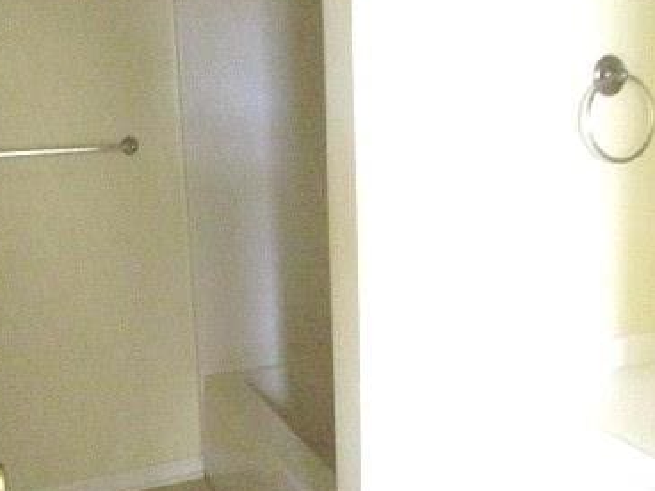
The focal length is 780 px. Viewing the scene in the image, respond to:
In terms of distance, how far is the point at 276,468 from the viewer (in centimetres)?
220

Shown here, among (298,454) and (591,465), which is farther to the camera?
(298,454)

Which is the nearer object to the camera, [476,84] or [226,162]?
[476,84]

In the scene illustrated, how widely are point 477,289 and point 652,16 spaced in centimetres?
64

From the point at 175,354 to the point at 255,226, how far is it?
1.79 feet

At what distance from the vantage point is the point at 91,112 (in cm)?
259

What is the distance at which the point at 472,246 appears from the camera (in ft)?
4.64

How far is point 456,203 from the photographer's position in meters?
1.39

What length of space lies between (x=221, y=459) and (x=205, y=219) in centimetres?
85

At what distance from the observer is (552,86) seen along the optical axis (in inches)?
56.2

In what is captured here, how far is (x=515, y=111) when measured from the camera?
4.60 ft

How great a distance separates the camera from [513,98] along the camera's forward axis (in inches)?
55.0

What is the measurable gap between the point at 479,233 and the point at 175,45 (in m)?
1.61

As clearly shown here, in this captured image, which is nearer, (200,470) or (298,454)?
(298,454)

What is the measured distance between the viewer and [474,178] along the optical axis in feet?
4.58

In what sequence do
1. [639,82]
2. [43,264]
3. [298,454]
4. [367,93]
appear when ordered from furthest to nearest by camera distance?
[43,264], [298,454], [639,82], [367,93]

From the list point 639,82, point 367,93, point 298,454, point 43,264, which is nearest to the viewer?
point 367,93

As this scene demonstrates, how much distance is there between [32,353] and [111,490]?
593mm

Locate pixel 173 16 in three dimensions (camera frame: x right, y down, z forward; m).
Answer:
(-0.51, -0.76, 2.64)

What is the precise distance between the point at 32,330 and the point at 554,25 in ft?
6.49

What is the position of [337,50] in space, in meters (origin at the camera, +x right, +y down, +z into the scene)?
(0.02, -0.32, 1.30)

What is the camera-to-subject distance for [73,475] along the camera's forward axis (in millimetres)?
2790

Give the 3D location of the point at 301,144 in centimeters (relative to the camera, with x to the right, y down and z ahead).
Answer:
(-9, -37, 292)
